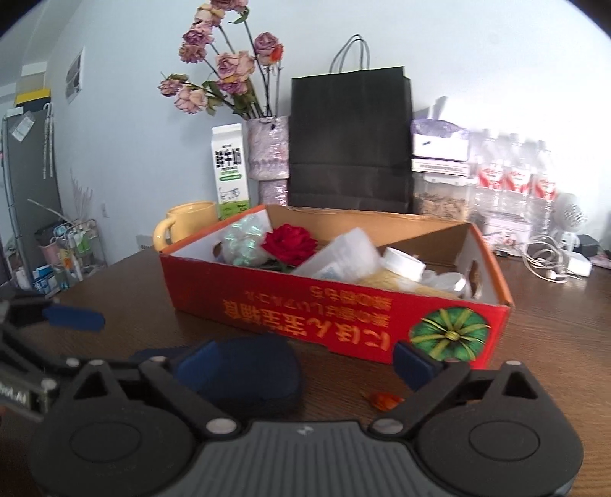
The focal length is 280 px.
- Which is nearest the camera out of the black paper bag at pixel (349, 138) and the small orange scrap at pixel (384, 399)?
= small orange scrap
- So how far away from us is pixel (338, 387) in this picture? (in cm)
= 20.0
- What's the distance to the milk carton at pixel (229, 168) from the camera position? (in cm)
= 59.5
- Which is farther away in this picture, pixel (366, 440) or the yellow mug at pixel (187, 223)?
= yellow mug at pixel (187, 223)
- what is distance of pixel (429, 87) to the camera
(in cm)
= 46.3
- Estimate the camera's range to pixel (284, 347). (in cm)
= 20.7
- what is distance of pixel (437, 459) to the camera
(in cm)
= 4.2
